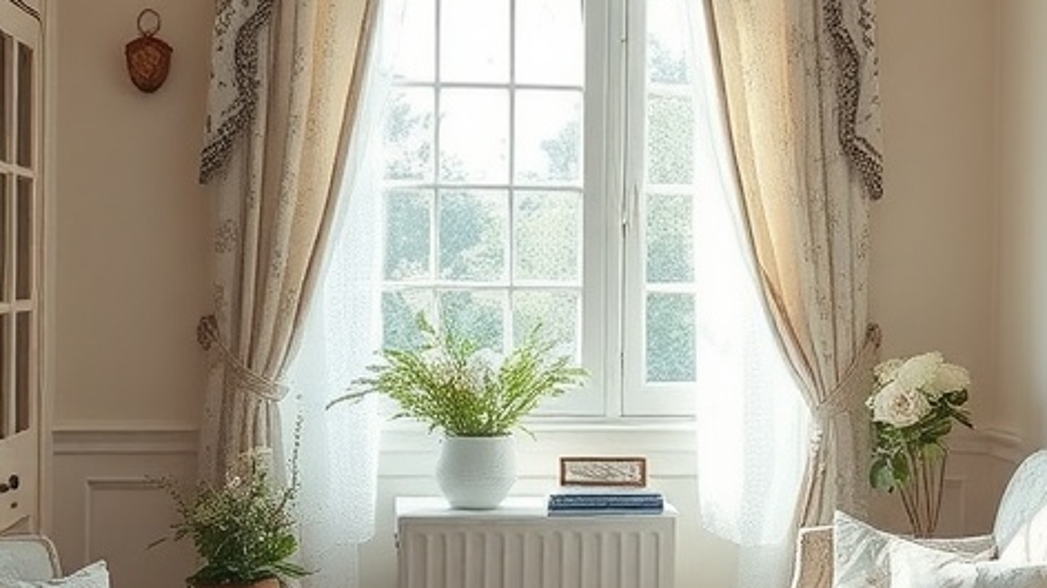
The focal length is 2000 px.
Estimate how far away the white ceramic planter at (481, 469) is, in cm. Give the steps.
Opposite edges: (437, 473), (515, 473)
Actual span: about 22.4 cm
Span in the image = 515 - 437 = 78 px
Distance = focal length * actual span / span in the image = 2000 * 22.4 / 78 = 574.4 cm
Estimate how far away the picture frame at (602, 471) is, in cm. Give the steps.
Opposite edges: (558, 473), (647, 473)
Actual span: about 25.9 cm
Span in the image = 647 - 558 = 89 px
Distance = focal length * actual span / span in the image = 2000 * 25.9 / 89 = 582.0 cm
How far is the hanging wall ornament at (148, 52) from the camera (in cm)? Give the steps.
Opposite edges: (148, 8), (148, 96)
Actual span: about 24.9 cm
Span in the image = 96 - 8 = 88 px
Distance = focal length * actual span / span in the image = 2000 * 24.9 / 88 = 565.9 cm
